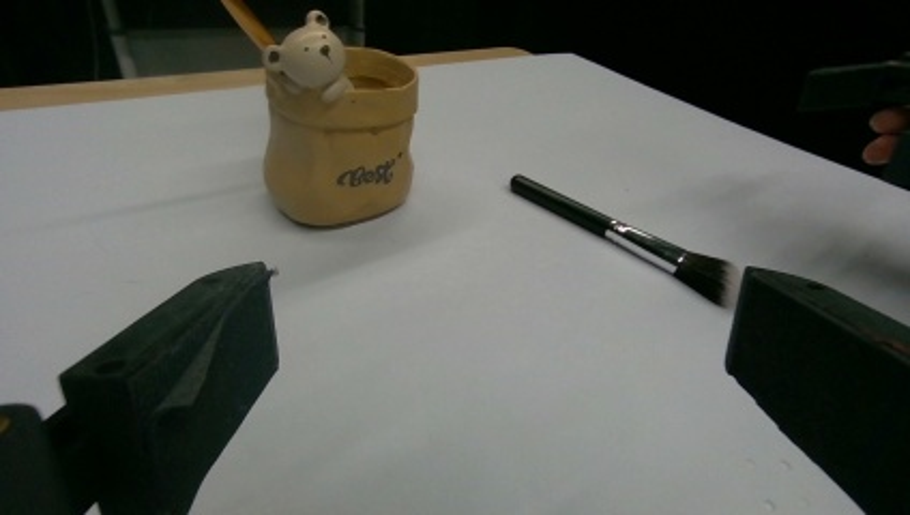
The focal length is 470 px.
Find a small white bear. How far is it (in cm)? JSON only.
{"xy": [307, 59], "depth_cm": 19.6}
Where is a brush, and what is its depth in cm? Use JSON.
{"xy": [702, 273], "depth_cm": 25.5}
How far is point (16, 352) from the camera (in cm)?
17.3
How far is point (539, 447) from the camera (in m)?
0.17
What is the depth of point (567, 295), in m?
0.24
